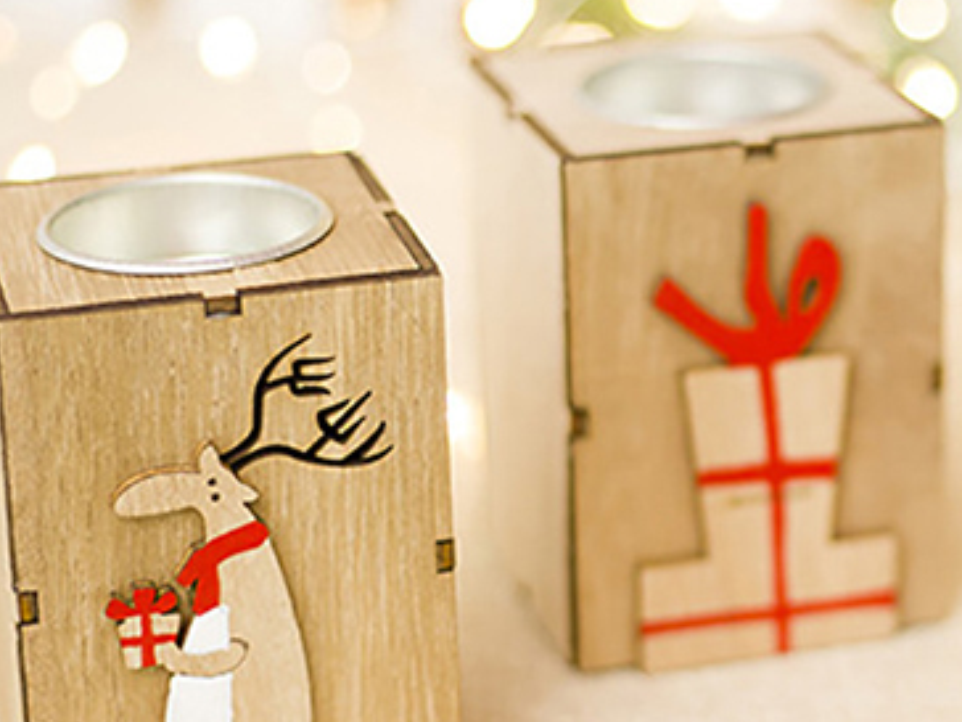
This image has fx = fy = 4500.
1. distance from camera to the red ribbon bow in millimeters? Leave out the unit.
660
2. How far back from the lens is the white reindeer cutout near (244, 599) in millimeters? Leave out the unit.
603
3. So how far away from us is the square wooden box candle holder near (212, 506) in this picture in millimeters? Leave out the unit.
598
